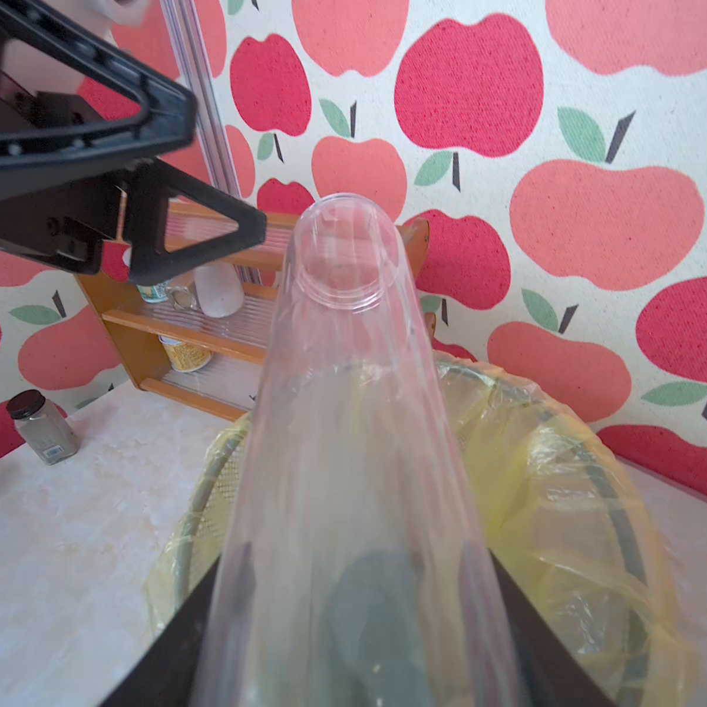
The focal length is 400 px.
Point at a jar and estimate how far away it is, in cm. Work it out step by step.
Pixel: (47, 433)
Edge pixels: (19, 393), (64, 458)
Size in the image = √((64 − 19)² + (458 − 393)²) = 79 px
Actual size ≈ 11.0 cm
Depth = focal length × actual size ÷ size in the image = 400 × 11.0 ÷ 79 = 55.7 cm
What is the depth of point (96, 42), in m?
0.109
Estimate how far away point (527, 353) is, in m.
0.581
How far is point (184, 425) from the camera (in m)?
0.637
